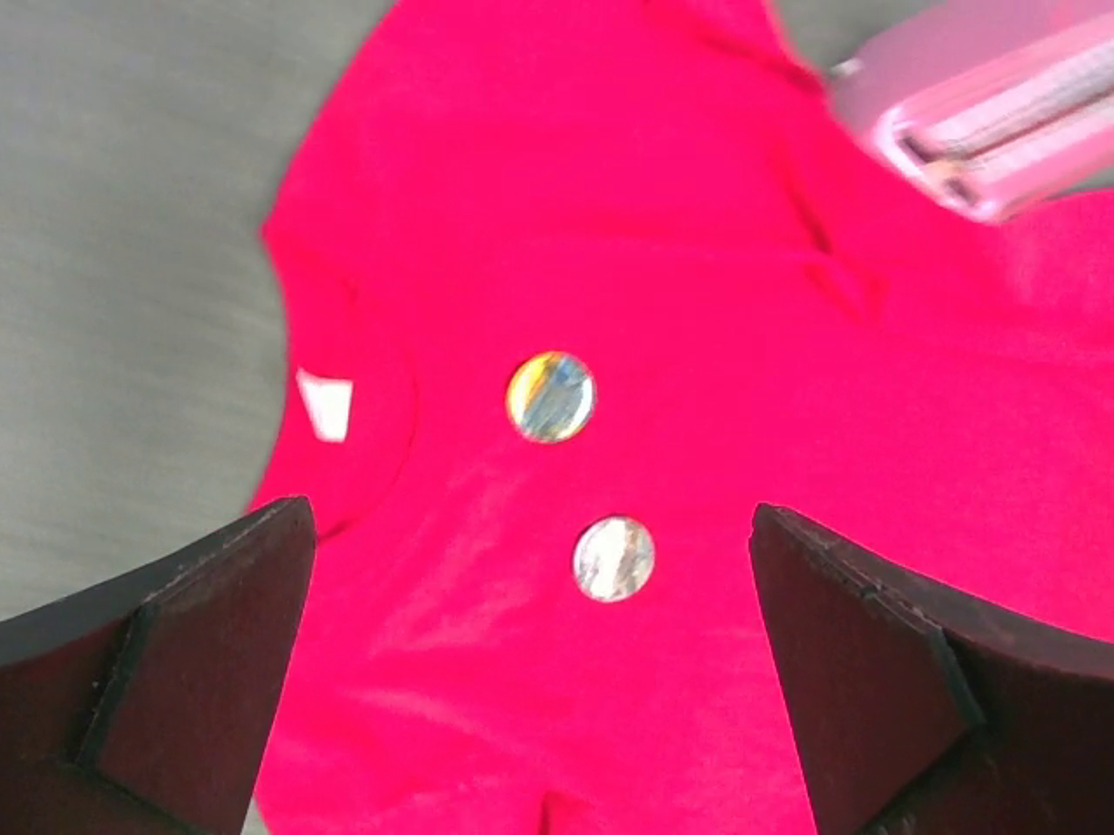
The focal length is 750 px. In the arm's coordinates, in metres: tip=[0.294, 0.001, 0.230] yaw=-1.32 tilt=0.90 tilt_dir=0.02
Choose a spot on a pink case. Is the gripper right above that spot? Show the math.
Pink case: pixel (1024, 89)
Going straight down, the gripper lands at: (403, 453)
Gap right in the image ≈ 0.242 m
Gap up in the image ≈ 0.156 m
Image right, in the arm's axes = (cos(yaw), sin(yaw)) = (cos(-1.32), sin(-1.32)) = (0.248, -0.969)
Image up, in the arm's axes = (-sin(yaw), cos(yaw)) = (0.969, 0.248)
Move = gap right × image right + gap up × image up = 0.242 × (0.248, -0.969) + 0.156 × (0.969, 0.248) = (0.211, -0.196) m
Goal = tip + move = (0.294, 0.001) + (0.211, -0.196) = (0.505, -0.195) m
Length of the move = √(0.211² + (-0.196)²) = 0.288 m
Lined up (within 0.02 m)? 0.288 ≥ 0.02, so no
